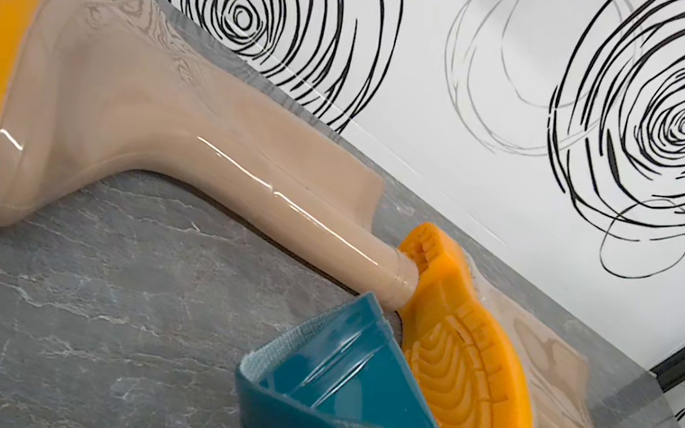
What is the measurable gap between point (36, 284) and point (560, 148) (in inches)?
22.69

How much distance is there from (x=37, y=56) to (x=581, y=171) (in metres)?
0.60

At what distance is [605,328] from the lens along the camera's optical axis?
2.580ft

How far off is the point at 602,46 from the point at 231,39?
0.39 metres

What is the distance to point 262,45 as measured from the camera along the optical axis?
613 mm

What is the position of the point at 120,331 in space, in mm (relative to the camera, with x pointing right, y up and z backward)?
(-106, -54, -264)

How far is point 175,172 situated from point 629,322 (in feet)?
2.30

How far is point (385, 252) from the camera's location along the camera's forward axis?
15.56 inches

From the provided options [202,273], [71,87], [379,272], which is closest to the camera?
[71,87]

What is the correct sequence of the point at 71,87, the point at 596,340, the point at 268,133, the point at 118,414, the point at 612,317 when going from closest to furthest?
1. the point at 118,414
2. the point at 71,87
3. the point at 268,133
4. the point at 596,340
5. the point at 612,317

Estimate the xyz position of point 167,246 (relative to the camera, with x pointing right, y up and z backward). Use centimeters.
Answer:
(-10.0, -2.0, -32.5)

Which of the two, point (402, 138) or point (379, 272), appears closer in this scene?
point (379, 272)

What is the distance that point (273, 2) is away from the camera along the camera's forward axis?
1.955 feet

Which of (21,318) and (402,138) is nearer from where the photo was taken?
(21,318)

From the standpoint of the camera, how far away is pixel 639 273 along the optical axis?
0.74m

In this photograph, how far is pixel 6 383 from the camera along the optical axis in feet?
0.71

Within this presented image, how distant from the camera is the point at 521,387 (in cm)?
28.9

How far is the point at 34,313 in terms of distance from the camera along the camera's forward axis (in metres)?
0.24

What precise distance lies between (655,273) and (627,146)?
7.70 inches

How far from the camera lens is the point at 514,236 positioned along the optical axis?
71.6 centimetres

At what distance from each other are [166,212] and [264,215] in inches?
2.36

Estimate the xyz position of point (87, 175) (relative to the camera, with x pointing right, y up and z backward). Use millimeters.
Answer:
(-123, 15, -281)

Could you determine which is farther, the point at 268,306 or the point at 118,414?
the point at 268,306
